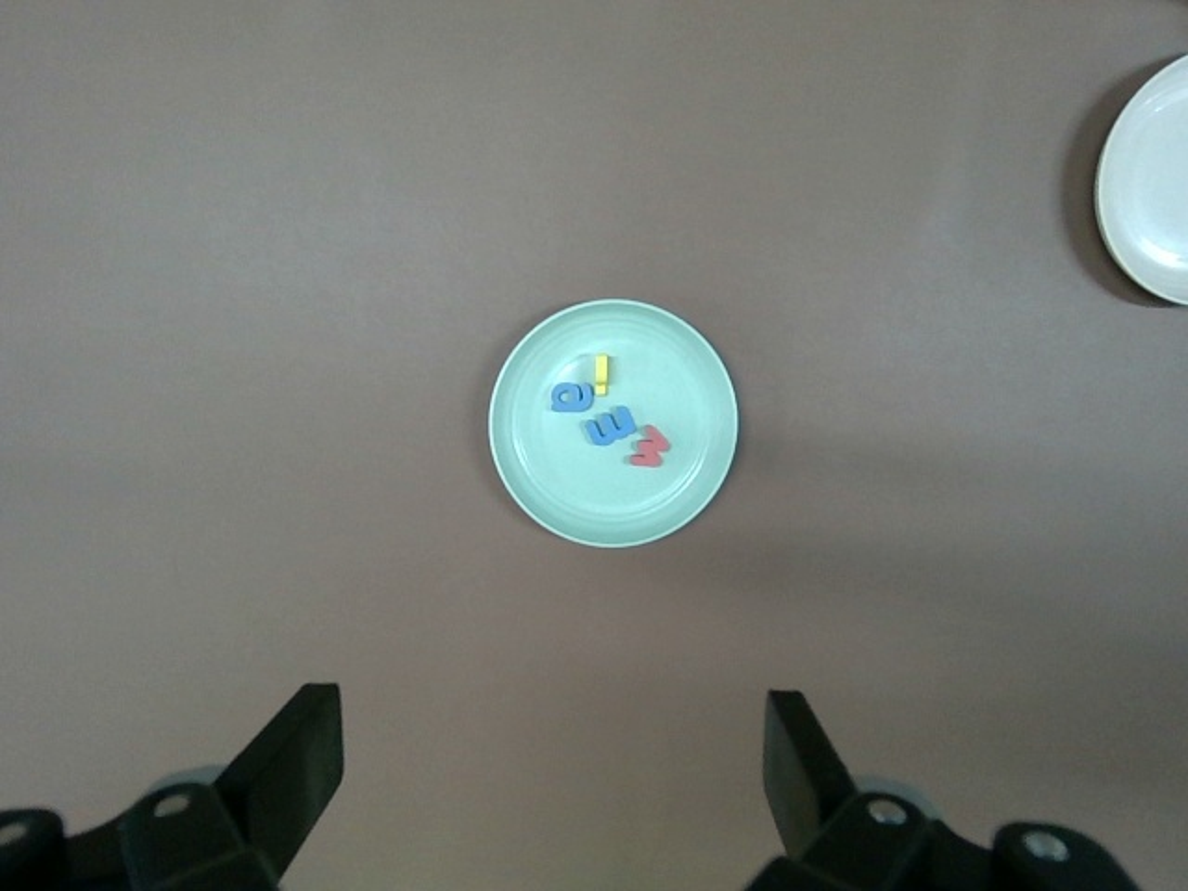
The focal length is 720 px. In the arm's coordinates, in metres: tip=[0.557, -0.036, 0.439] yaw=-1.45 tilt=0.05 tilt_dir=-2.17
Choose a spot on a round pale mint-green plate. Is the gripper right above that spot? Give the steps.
Round pale mint-green plate: at (583, 490)
Where the gripper would land: (569, 465)
Error right in the image ~ 0.012 m
Error up in the image ~ -0.023 m
Image right, in the arm's axes = (cos(yaw), sin(yaw)) = (cos(-1.45), sin(-1.45)) = (0.121, -0.993)
Image up, in the arm's axes = (-sin(yaw), cos(yaw)) = (0.993, 0.121)
Move = error right * image right + error up * image up = 0.012 * (0.121, -0.993) + (-0.023) * (0.993, 0.121) = (-0.021, -0.015) m
Goal = tip + move = (0.557, -0.036) + (-0.021, -0.015) = (0.536, -0.051) m
Distance to move = sqrt((-0.021)**2 + (-0.015)**2) = 0.026 m
Lined up (within 0.02 m)? 0.026 >= 0.02, so no
